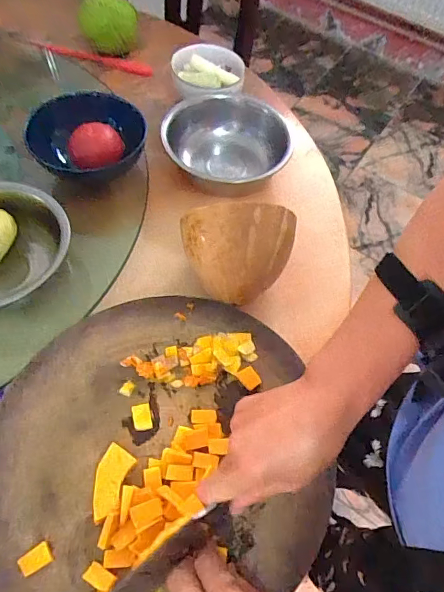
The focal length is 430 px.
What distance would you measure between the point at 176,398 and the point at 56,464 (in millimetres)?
133

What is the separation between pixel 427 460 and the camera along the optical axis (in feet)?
1.175

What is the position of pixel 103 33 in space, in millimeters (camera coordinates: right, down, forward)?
(-214, -475, 801)

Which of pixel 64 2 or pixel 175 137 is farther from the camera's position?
pixel 64 2

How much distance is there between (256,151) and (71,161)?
297 mm

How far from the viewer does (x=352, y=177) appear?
1.785 meters

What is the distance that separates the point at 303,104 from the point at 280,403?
1965 millimetres

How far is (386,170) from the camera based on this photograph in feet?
6.050

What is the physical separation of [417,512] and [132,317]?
0.353 m

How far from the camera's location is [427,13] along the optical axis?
199.4 centimetres

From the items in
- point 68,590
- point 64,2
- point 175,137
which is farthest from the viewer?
point 64,2

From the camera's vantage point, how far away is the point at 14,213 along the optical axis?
1.868ft

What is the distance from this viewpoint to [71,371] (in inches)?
18.87

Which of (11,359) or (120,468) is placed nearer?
(120,468)

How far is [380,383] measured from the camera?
322mm

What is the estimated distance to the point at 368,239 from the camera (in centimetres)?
161.1

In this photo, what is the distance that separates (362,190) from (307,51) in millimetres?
1035

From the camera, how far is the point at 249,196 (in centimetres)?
67.5

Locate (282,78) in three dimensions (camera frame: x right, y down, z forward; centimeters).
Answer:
(29.0, -104.1, 207.3)

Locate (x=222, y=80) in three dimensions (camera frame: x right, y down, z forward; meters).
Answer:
(0.002, -0.367, 0.742)

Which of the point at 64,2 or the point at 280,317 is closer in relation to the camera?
the point at 280,317

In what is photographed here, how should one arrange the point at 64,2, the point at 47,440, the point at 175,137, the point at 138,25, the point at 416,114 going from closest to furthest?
1. the point at 47,440
2. the point at 175,137
3. the point at 138,25
4. the point at 64,2
5. the point at 416,114

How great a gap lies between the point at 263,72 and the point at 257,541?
2074 mm
